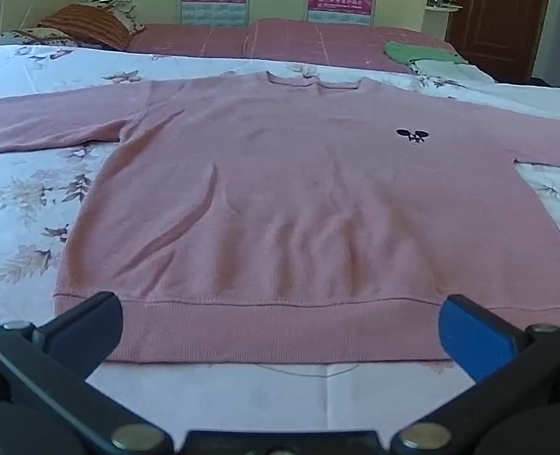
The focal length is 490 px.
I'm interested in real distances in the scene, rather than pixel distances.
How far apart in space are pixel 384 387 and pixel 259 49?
166.4cm

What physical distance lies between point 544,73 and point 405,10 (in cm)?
149.5

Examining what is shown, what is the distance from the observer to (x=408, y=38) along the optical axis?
2.099m

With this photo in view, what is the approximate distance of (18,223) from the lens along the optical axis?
1.360 ft

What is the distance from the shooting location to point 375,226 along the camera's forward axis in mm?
446

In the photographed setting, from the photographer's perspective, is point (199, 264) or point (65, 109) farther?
point (65, 109)

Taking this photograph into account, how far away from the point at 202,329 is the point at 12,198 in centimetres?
26.1

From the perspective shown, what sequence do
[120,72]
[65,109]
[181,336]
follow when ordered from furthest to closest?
[120,72] → [65,109] → [181,336]

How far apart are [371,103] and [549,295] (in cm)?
42.0

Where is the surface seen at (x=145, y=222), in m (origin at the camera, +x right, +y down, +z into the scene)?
(-0.121, -0.003, 0.433)

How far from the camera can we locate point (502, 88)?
832 mm

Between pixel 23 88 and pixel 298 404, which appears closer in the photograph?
pixel 298 404

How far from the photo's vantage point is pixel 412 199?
496 mm

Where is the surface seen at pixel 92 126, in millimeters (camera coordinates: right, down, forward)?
(-233, -122, 569)

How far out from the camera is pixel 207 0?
254.7 centimetres

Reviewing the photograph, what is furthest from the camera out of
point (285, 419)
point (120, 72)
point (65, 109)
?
point (120, 72)

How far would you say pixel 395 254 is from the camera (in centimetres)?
41.3

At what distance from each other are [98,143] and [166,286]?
267 mm

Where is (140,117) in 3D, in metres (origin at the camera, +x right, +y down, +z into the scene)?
(-0.177, -0.137, 0.594)

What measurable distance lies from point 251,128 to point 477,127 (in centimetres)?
33.0

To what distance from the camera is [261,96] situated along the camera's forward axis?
0.693 meters

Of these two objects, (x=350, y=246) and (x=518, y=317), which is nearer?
(x=518, y=317)

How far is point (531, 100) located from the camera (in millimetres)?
798
